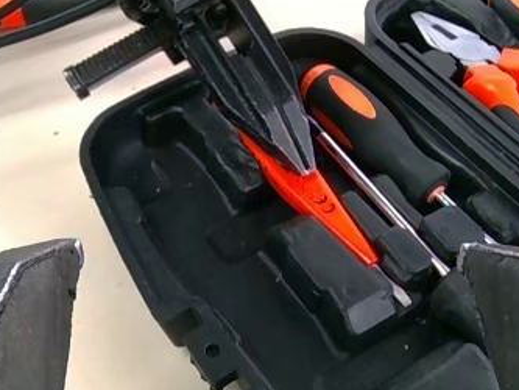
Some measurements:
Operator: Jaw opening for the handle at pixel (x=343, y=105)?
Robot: The handle at pixel (x=343, y=105): about 2.3 cm.
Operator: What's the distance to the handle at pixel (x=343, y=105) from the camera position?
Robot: That's 26.5 cm.
